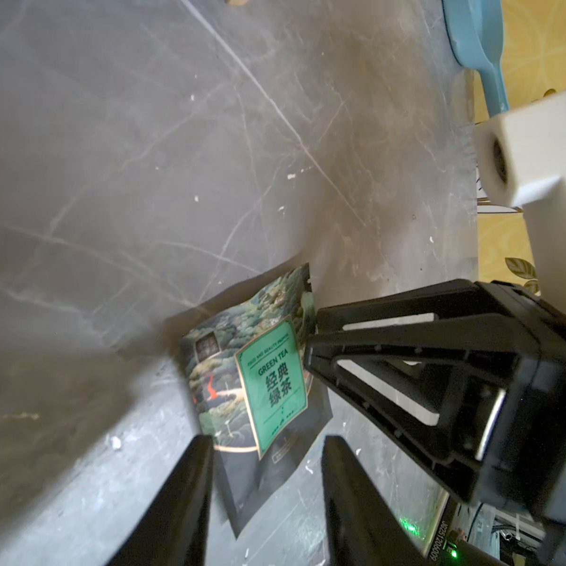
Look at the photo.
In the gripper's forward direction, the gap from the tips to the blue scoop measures 31.4 cm.
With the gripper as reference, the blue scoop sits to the right.
